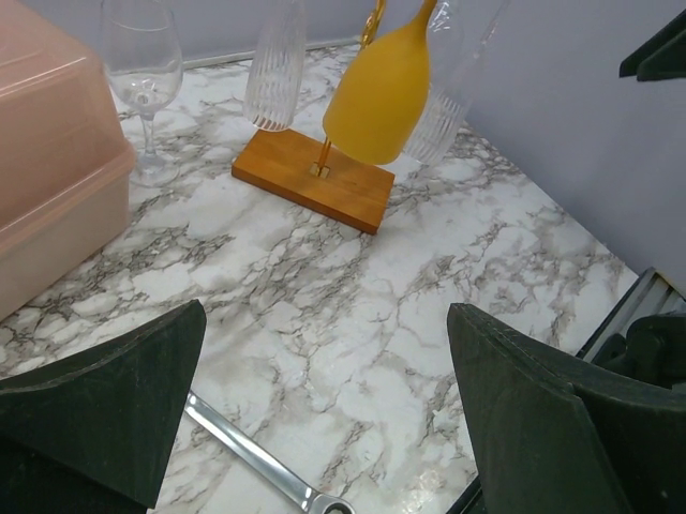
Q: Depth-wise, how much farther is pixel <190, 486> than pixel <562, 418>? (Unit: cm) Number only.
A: 28.2
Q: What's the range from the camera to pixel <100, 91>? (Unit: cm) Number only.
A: 33.2
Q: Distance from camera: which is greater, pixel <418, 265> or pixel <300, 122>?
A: pixel <300, 122>
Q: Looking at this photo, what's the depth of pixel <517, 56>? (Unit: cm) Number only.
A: 74.0
